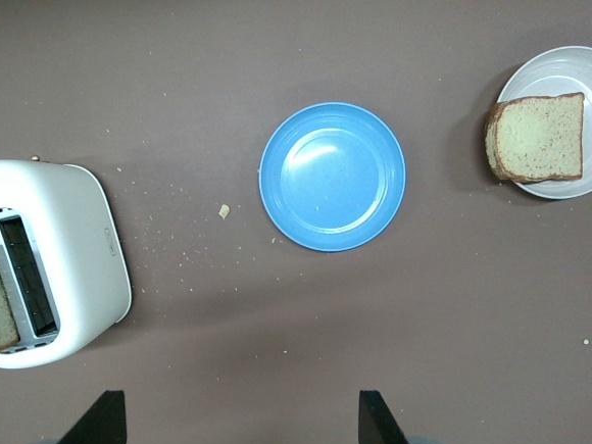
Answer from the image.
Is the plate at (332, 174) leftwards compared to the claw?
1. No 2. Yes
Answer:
1. No
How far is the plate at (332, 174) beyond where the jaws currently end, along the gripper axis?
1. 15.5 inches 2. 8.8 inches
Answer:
1. 15.5 inches
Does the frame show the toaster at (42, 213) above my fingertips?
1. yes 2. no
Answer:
1. yes
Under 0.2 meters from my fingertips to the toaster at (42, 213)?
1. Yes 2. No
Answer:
2. No
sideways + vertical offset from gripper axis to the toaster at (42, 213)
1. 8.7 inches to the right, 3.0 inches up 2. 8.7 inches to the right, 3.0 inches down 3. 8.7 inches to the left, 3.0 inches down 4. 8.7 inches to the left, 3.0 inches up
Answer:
4. 8.7 inches to the left, 3.0 inches up
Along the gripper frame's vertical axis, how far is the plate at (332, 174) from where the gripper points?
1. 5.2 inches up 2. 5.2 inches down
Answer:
1. 5.2 inches up
